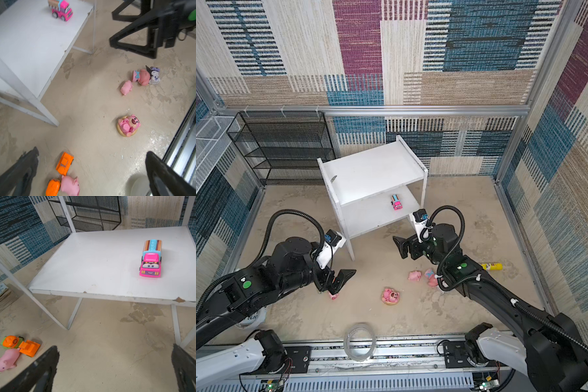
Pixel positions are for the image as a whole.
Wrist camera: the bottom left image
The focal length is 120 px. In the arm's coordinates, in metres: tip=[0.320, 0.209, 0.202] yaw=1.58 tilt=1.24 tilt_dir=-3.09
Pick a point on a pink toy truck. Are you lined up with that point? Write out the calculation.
Pink toy truck: pixel (151, 260)
Where the gripper would land, going straight down: (127, 385)
Gap right in the picture: about 0.053 m
Gap up in the picture: about 0.106 m
Picture right, in the arm's axes = (cos(yaw), sin(yaw)) = (cos(1.58), sin(1.58)) = (-0.009, 1.000)
Picture up, in the arm's axes = (-sin(yaw), cos(yaw)) = (-1.000, -0.009)
Move = gap right * picture right + gap up * picture up = 0.053 * (-0.009, 1.000) + 0.106 * (-1.000, -0.009) = (-0.106, 0.052) m
Target = tip + move = (0.320, 0.209) + (-0.106, 0.052) = (0.214, 0.261) m
Distance to move = sqrt((-0.106)^2 + 0.052^2) = 0.118 m
Lined up (within 0.02 m)? 0.118 >= 0.02, so no
